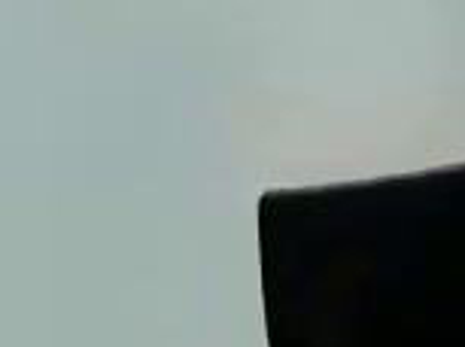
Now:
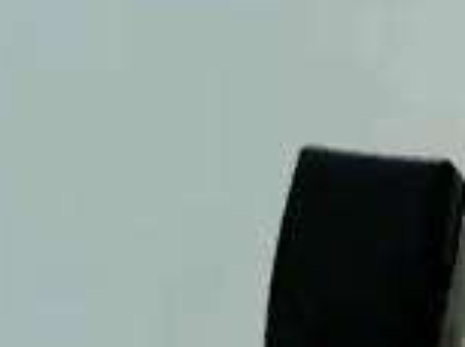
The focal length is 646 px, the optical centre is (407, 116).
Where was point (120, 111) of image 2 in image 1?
[37, 146]
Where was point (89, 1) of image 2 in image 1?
out of view
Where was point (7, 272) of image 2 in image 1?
out of view
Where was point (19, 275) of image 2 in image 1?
out of view
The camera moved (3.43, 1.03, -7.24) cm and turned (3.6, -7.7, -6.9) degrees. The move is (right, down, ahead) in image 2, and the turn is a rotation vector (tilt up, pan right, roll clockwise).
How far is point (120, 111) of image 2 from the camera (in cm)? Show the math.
Same point in image 1: (37, 146)
Lens distortion: too large to triangulate
Depth: about 25.3 cm
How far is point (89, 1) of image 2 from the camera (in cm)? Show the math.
Same point in image 1: out of view, so can't triangulate
Depth: about 29.1 cm
